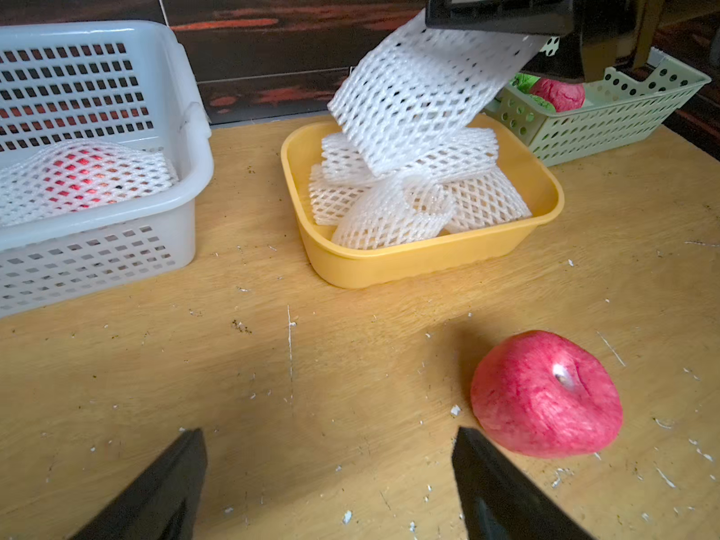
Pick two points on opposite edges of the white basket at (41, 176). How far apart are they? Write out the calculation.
Physical span ~ 23.6 cm
Edges: (32, 26), (50, 303)
Apparent span = sqrt((50 - 32)**2 + (303 - 26)**2) = 278 px
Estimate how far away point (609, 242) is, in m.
0.332
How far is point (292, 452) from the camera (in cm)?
20.5
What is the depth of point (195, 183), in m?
0.187
